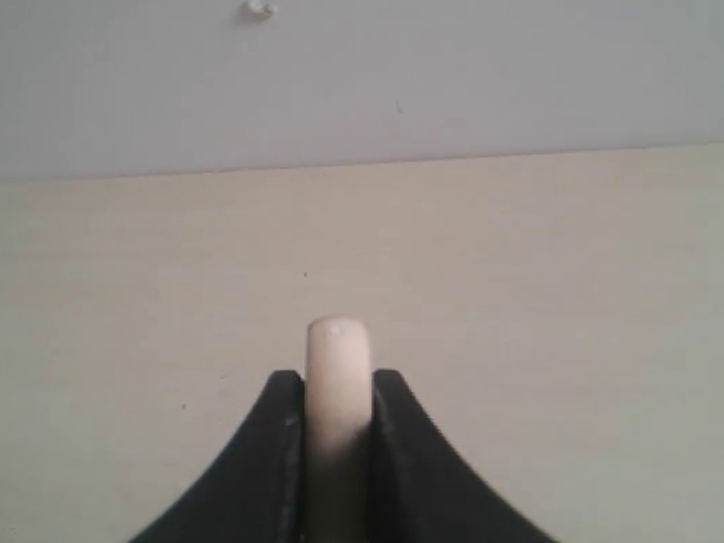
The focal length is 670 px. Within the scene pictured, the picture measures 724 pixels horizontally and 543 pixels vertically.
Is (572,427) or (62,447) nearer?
(572,427)

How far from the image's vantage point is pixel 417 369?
350mm

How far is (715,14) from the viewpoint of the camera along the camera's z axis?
1.254ft

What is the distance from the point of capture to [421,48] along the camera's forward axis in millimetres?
424

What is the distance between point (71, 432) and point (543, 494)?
23.8 centimetres

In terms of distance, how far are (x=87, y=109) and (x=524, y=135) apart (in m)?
0.32

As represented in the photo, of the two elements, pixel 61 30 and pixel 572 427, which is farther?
pixel 61 30

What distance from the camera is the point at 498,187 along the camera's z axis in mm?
449

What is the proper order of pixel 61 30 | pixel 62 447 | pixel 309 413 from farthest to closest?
pixel 61 30 > pixel 62 447 > pixel 309 413

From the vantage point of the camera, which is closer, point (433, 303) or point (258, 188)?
point (433, 303)

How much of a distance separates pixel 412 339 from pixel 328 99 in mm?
189

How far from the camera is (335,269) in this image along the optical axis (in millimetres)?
417

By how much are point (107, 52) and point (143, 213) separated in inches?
4.62

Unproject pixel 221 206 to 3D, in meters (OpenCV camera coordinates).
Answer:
(-0.103, -0.048, 0.490)

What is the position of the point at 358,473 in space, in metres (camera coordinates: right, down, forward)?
(-0.001, 0.029, 0.100)

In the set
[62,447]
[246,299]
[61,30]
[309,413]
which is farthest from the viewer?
[61,30]

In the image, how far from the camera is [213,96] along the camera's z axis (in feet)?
1.56

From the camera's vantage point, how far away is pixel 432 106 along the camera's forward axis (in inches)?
17.78

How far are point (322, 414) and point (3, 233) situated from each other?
19.54 inches

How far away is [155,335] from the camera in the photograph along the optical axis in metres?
0.40

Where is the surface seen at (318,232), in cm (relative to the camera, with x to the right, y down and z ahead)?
(-2.9, -2.6, 44.7)

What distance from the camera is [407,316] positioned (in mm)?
378

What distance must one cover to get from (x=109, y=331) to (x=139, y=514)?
0.13m
